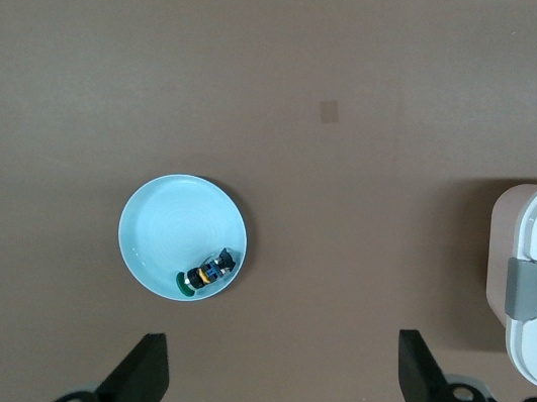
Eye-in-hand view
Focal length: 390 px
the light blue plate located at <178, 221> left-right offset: left 7 inches
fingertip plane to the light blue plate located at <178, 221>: 16 inches
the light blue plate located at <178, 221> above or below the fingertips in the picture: above
